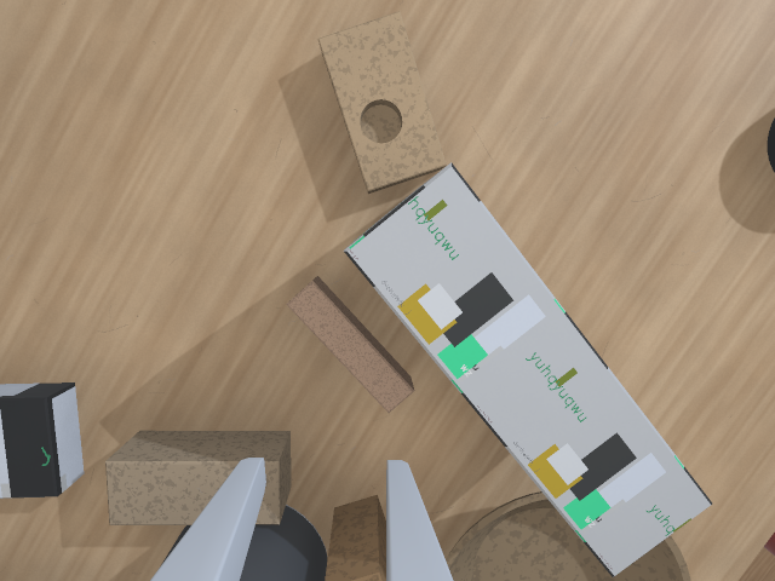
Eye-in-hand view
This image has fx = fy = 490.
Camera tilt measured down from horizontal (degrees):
82°
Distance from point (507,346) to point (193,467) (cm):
14.0 cm
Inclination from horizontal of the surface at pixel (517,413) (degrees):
0°
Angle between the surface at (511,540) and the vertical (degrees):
90°
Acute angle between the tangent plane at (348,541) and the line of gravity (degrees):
0°
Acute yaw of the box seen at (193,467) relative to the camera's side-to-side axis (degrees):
1°
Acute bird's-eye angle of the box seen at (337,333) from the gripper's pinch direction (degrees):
47°
